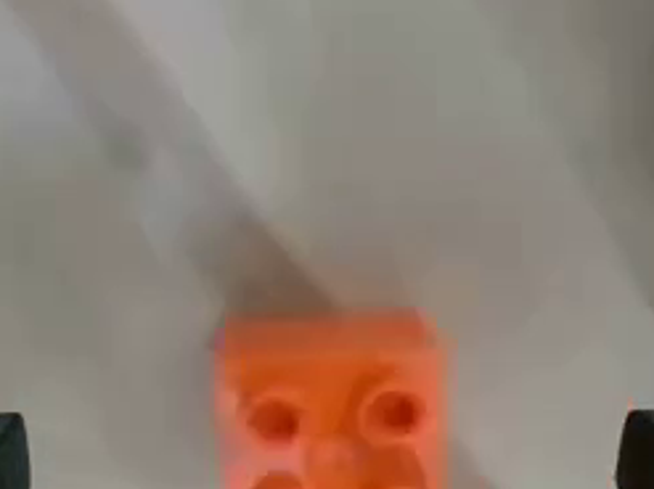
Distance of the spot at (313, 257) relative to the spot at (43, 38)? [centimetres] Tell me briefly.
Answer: About 5.3 cm, straight-line.
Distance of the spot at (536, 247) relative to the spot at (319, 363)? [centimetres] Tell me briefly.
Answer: About 4.6 cm, straight-line.
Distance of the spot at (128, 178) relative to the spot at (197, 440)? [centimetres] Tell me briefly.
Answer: About 4.5 cm, straight-line.
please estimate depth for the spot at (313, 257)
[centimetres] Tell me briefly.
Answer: 13.9 cm, roughly.
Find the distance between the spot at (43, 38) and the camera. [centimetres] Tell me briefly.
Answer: Roughly 12.9 cm from the viewpoint.
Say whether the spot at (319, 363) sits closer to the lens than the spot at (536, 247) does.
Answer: Yep
